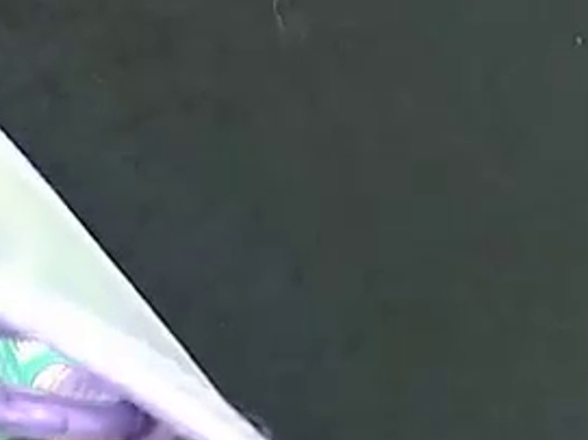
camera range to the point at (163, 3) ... 332 mm
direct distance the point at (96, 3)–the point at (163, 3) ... 23 mm
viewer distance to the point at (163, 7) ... 332 mm
